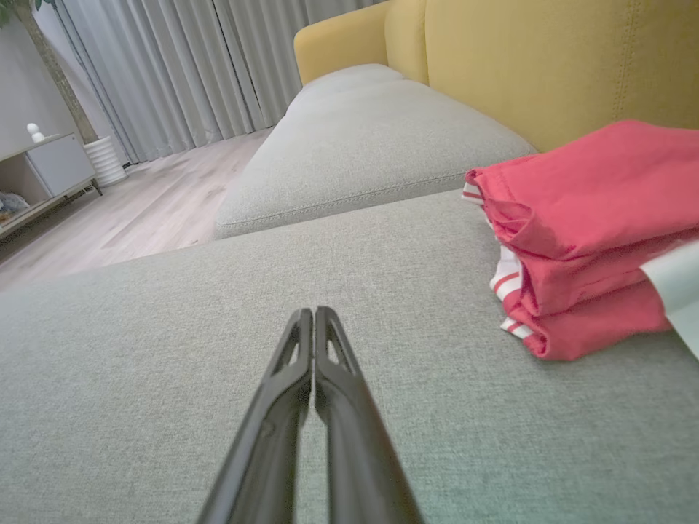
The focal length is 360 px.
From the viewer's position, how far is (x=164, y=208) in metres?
1.96

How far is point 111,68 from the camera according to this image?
320.6 cm

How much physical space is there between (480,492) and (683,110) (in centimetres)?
54.2

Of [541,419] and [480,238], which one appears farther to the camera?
[480,238]

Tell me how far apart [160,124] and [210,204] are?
2266 millimetres

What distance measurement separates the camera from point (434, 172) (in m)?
0.56

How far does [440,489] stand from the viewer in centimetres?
13.7

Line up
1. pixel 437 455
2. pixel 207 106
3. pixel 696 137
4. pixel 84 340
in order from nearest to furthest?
pixel 437 455 → pixel 696 137 → pixel 84 340 → pixel 207 106

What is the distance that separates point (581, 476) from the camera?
0.14m

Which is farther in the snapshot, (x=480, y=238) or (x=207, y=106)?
(x=207, y=106)

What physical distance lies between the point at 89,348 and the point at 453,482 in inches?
10.74

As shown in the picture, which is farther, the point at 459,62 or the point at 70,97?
the point at 70,97

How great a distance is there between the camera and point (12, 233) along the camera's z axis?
2306 mm

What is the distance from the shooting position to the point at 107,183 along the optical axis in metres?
2.91

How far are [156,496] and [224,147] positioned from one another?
3.41 metres

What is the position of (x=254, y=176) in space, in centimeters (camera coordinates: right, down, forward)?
(-18.4, -16.5, 69.3)

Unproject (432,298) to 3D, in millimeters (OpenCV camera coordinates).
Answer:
(51, 23, 229)

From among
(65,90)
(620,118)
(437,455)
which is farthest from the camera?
(65,90)

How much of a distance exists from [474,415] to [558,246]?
89 millimetres

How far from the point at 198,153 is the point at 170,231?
1.92 meters

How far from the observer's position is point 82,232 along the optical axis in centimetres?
193.0

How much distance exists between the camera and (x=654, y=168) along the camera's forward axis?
0.675ft

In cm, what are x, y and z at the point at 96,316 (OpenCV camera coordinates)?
(-22.9, 4.9, 29.7)
